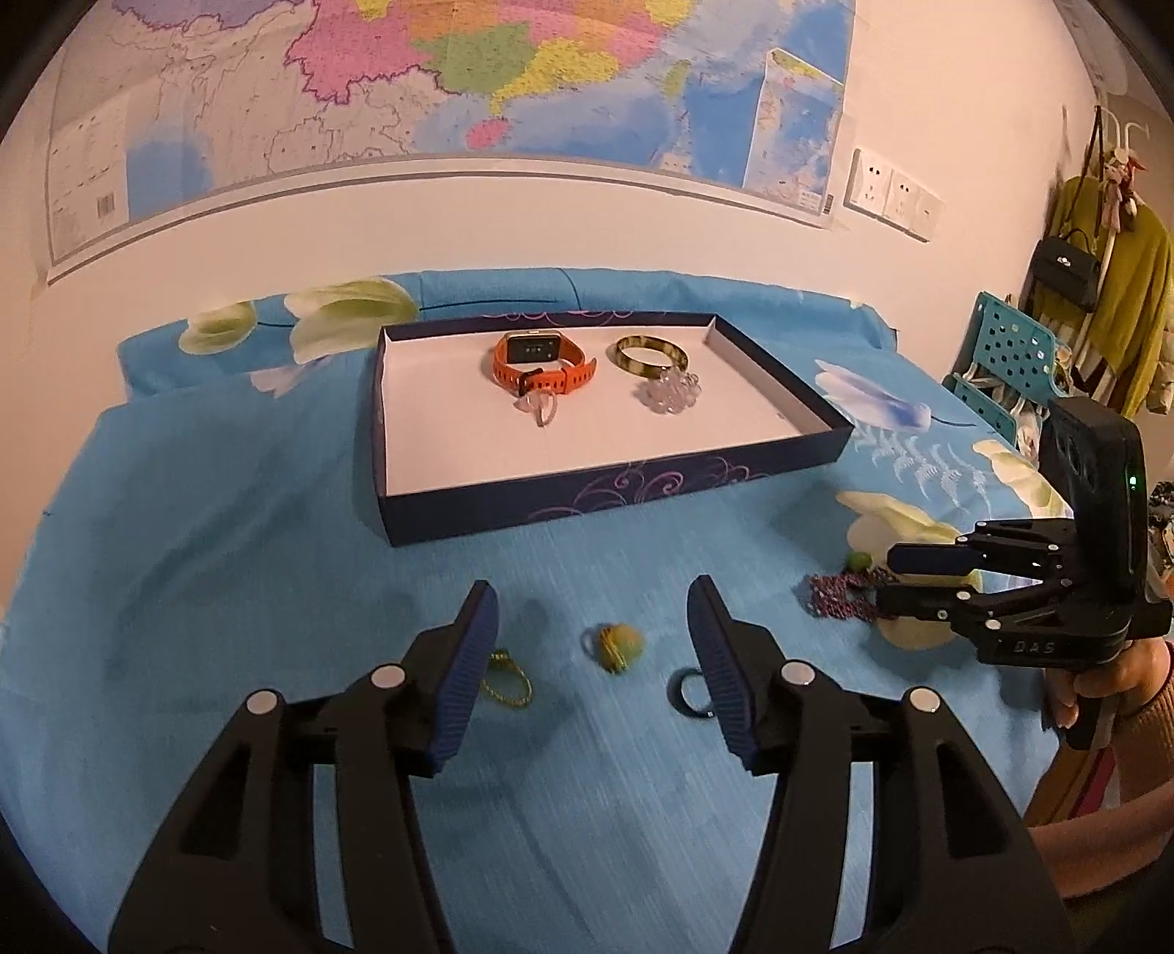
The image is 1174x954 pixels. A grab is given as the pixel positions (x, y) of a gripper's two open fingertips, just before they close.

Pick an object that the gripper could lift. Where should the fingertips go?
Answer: [[611, 688], [621, 610]]

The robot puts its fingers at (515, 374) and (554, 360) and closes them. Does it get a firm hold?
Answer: No

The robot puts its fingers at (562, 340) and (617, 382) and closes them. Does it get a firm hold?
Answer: No

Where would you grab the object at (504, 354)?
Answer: [[481, 368], [607, 377]]

